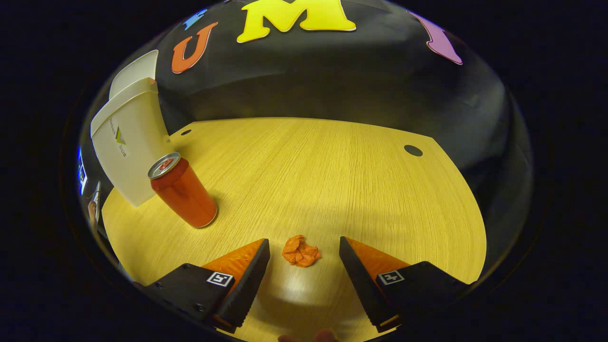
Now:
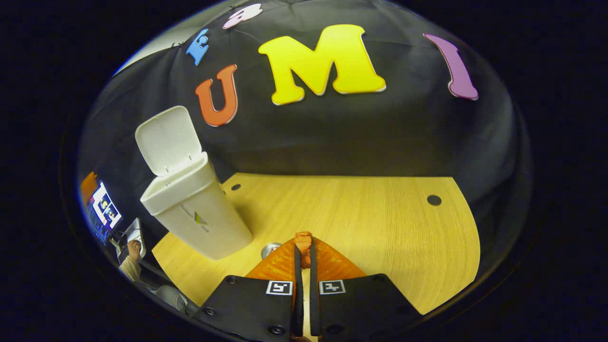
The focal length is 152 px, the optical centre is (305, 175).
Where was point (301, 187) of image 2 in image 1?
[250, 128]
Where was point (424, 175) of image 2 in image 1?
[400, 128]
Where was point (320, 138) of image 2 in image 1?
[277, 71]
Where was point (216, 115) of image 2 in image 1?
[183, 62]
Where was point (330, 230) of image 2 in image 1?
[269, 165]
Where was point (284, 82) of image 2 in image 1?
[253, 26]
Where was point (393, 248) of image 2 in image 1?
[361, 194]
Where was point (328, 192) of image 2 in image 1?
[279, 130]
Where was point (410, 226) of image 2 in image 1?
[384, 170]
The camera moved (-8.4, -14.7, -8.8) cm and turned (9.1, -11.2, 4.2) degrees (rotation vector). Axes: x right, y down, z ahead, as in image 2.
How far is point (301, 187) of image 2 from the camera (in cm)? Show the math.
Same point in image 1: (250, 128)
Lens distortion: too large to triangulate
Depth ~ 60.3 cm
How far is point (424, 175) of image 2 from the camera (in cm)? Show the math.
Same point in image 1: (400, 128)
Lens distortion: too large to triangulate
Depth ~ 46.6 cm
